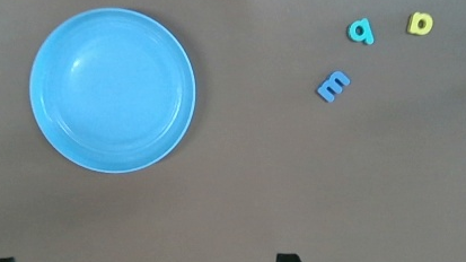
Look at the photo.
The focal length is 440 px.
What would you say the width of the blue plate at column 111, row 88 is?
Approximately 19.8 centimeters.
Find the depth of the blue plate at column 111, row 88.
Approximately 53.9 centimeters.
